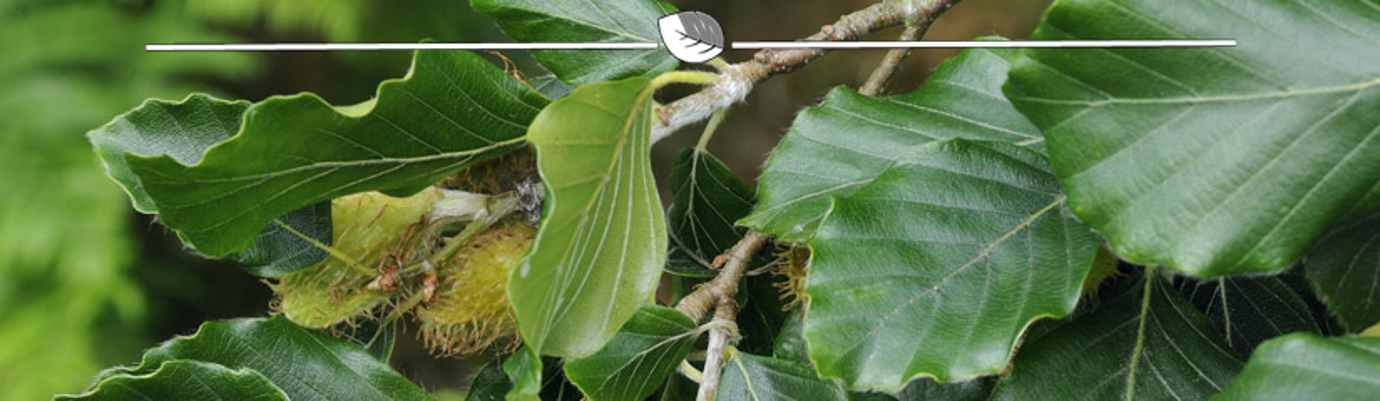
In real life, the spiky beech nut husk @ [362, 253] is about 3.3 cm long.
Physically, the beech leaf with wavy margin @ [310, 146] is about 6.6 cm in length.
Comparing the spiky beech nut husk @ [362, 253] and the beech leaf with wavy margin @ [310, 146], the more distant object is the spiky beech nut husk.
